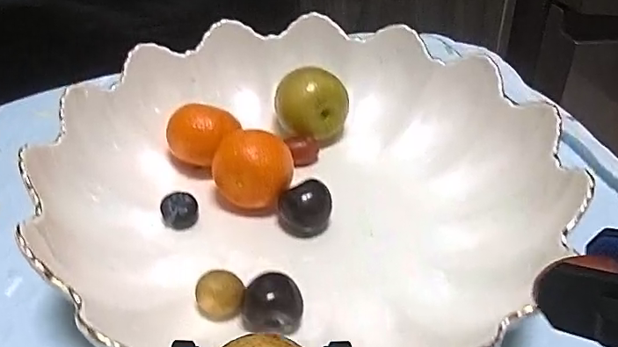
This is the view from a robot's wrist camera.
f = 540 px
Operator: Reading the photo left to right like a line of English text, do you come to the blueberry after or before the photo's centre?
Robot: before
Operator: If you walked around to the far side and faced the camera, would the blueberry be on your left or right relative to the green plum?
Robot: right
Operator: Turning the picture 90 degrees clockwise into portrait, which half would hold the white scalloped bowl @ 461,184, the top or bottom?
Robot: bottom
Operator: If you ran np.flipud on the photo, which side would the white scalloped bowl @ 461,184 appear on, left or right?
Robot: right
